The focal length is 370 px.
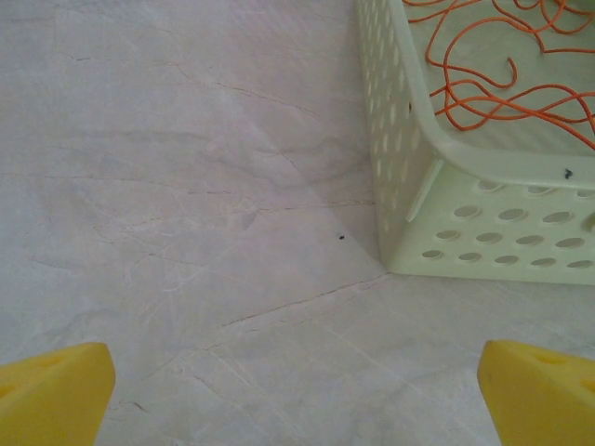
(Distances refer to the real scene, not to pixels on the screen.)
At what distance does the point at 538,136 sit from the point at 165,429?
0.791 feet

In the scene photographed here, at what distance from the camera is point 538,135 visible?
212 millimetres

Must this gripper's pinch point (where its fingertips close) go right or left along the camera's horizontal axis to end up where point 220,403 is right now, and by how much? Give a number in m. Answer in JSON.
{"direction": "left", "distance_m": 0.027}

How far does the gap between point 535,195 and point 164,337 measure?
0.138 metres

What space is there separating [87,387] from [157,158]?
13.8cm

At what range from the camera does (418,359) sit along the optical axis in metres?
0.142

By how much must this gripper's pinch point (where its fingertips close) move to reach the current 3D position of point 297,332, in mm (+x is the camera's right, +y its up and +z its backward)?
(2, -8, -54)

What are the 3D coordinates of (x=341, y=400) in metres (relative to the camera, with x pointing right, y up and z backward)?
(0.018, -0.065, -0.133)

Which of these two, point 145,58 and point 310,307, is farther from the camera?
point 145,58

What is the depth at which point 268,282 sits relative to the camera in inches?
6.25

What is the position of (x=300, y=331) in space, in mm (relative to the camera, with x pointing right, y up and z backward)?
(3, -43, -147)

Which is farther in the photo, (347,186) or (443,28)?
(443,28)

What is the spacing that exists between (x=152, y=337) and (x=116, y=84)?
0.563 ft

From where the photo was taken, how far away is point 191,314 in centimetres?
14.9

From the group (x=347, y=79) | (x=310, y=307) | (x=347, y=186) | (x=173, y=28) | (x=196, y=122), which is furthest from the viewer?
(x=173, y=28)

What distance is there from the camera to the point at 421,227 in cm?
12.5

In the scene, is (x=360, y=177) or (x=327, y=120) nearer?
(x=360, y=177)

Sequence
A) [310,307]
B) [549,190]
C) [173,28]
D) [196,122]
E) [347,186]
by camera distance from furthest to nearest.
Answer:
[173,28] → [196,122] → [347,186] → [310,307] → [549,190]

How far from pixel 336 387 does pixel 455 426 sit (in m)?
0.044

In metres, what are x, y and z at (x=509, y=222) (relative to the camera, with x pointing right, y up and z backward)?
(0.071, 0.001, -0.117)

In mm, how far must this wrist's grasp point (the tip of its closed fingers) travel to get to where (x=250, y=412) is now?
51

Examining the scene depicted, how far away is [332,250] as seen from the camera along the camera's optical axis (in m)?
0.169

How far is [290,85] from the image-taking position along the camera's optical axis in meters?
0.237

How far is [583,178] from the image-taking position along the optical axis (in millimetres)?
88

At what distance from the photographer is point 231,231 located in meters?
0.173

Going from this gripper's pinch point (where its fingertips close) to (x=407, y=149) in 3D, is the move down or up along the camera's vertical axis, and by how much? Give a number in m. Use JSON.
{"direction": "up", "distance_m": 0.060}

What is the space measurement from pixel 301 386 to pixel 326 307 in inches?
1.31
